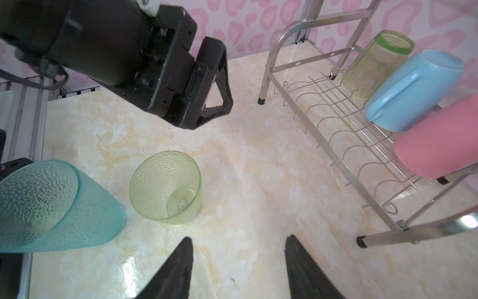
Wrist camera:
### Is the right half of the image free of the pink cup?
no

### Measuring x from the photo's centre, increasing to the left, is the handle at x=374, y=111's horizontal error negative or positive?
negative

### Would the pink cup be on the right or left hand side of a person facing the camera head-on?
left

